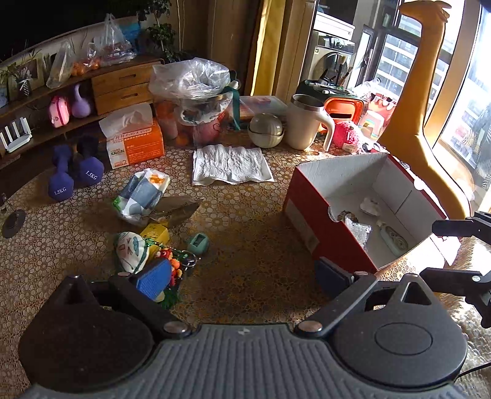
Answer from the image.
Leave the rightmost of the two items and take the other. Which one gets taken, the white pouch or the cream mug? the white pouch
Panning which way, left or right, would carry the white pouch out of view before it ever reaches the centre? right
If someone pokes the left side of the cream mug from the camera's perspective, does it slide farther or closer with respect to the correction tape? closer
